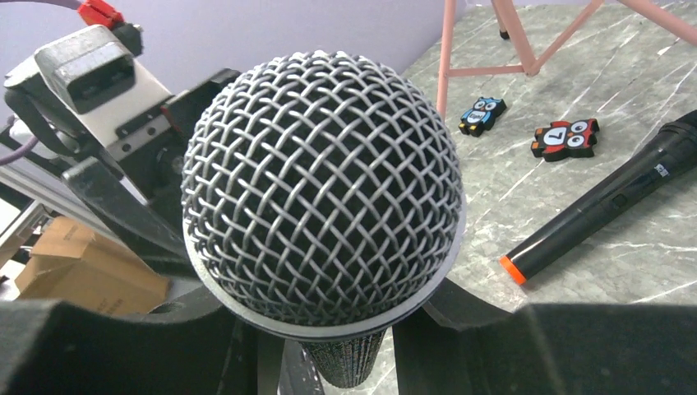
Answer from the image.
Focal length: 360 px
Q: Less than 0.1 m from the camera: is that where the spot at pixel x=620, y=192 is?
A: no
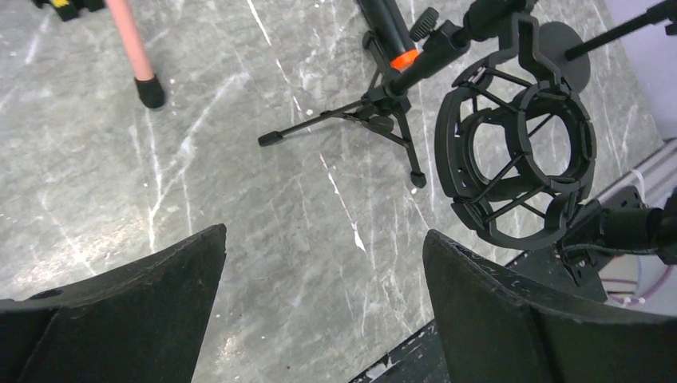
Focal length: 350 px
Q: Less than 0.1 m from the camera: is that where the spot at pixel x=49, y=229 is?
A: no
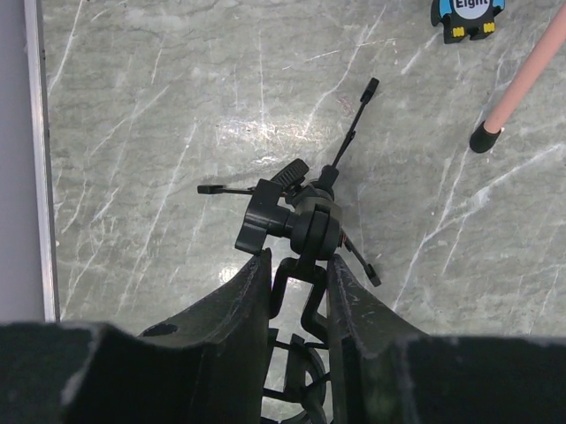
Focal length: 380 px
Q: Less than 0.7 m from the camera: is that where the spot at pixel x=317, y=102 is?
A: yes
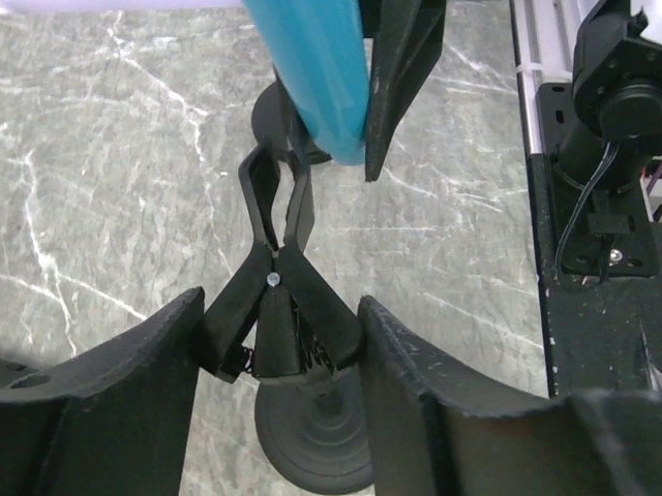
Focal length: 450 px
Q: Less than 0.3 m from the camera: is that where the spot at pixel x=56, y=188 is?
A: no
